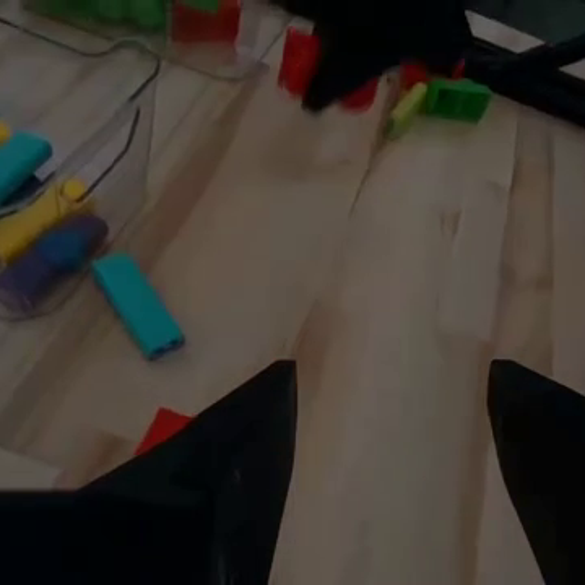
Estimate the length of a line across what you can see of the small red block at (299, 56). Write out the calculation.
True span ≈ 3.7 cm
Edge pixels: (292, 95), (304, 33)
Span in the image = √((304 − 292)² + (95 − 33)²) = 63 px
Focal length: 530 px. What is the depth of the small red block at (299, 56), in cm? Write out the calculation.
Depth = focal length × true span / span in the image = 530 × 3.7 / 63 = 31.1 cm
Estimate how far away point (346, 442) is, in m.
0.323
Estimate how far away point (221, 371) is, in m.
0.329
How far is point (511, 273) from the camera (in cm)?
44.6
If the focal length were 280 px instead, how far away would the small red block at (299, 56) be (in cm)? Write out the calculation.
Depth = focal length × true span / span in the image = 280 × 3.7 / 63 = 16.4 cm
